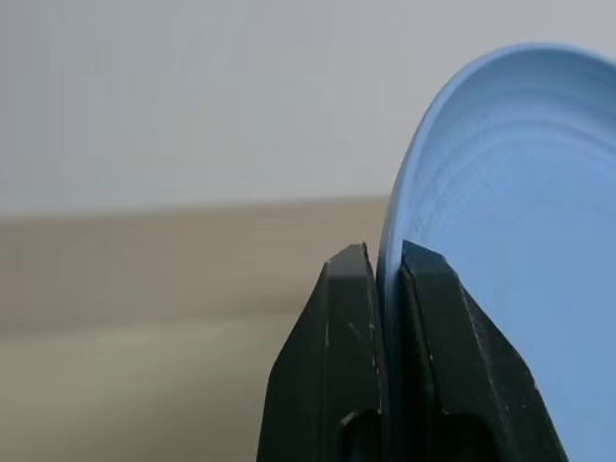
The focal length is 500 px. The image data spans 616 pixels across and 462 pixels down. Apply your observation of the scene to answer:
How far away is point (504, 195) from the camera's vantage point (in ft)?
0.459

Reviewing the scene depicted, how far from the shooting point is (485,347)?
6.6 centimetres

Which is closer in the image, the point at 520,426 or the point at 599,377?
the point at 520,426

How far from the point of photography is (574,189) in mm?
156

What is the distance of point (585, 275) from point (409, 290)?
0.098m

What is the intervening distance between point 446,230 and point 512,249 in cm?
2.5

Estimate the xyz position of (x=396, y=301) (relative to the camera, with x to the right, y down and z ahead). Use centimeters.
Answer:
(1.5, 1.2, 8.1)

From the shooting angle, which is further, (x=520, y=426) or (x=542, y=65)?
(x=542, y=65)

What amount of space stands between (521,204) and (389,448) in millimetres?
103

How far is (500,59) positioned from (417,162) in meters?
0.055

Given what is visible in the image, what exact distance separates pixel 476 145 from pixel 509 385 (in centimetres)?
9.0

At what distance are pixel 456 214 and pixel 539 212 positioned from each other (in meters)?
0.035

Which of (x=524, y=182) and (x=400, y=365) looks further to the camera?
(x=524, y=182)

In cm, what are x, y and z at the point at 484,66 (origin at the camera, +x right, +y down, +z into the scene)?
(5.0, -4.7, 13.5)

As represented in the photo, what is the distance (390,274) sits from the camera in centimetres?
8.3

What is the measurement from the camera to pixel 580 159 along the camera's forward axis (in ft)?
0.529

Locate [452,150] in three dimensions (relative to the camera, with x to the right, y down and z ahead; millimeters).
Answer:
(39, -22, 131)

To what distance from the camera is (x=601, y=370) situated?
132 millimetres

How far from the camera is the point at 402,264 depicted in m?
0.082

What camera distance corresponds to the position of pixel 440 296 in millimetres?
73

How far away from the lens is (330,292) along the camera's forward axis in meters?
0.076
